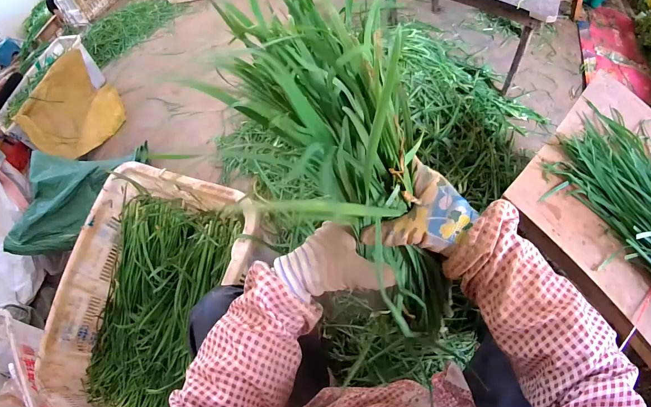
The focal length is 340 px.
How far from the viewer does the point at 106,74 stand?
1.67 metres

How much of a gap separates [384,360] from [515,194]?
460mm

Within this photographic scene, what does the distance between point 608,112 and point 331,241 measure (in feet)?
2.16

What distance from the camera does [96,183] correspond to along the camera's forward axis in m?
1.12

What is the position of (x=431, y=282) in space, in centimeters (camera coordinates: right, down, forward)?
(11.8, 8.8, 36.3)

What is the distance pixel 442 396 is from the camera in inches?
17.16

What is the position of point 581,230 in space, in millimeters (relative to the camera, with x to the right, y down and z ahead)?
(419, 47, 448)

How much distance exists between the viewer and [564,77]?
1037 millimetres

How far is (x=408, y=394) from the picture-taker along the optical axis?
0.41m

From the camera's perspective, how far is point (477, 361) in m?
0.44

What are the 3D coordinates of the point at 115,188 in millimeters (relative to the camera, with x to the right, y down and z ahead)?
(-548, -36, 775)

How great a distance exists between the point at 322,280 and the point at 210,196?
1.487 feet

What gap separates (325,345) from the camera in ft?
2.69

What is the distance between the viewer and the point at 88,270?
0.72 meters

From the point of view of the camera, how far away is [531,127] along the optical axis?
3.238 feet
